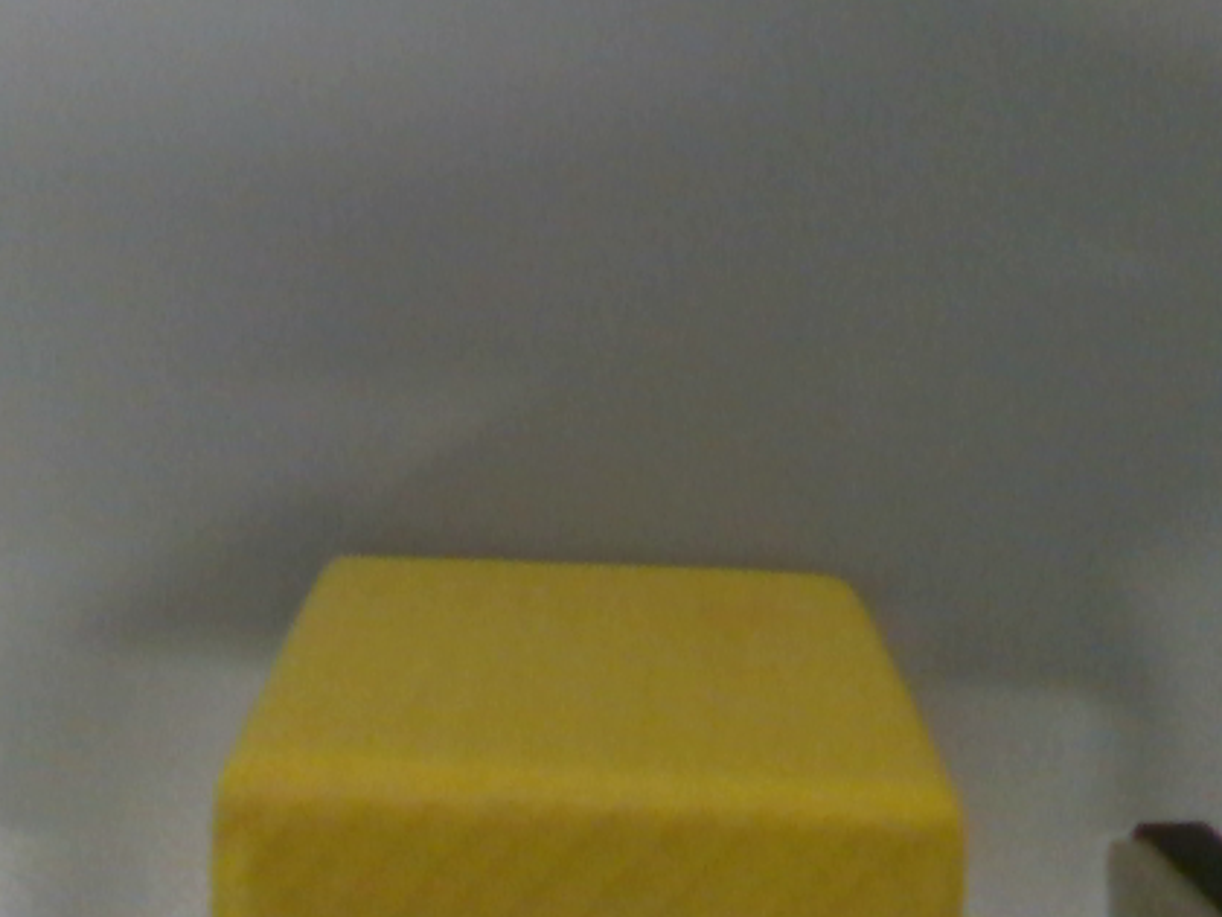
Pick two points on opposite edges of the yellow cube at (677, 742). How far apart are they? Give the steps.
Real size ≈ 4.3 cm
Opposite edges: (240, 742), (929, 742)
Apparent size = 929 - 240 = 689 px
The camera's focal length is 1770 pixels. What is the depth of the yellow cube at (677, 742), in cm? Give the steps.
Distance = focal length · real size / apparent size = 1770 · 4.3 / 689 = 11.0 cm
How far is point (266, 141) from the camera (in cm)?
14.3
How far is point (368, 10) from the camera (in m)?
0.14
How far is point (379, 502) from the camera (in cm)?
14.6
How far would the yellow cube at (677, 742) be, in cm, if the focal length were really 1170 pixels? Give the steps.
Distance = focal length · real size / apparent size = 1170 · 4.3 / 689 = 7.3 cm
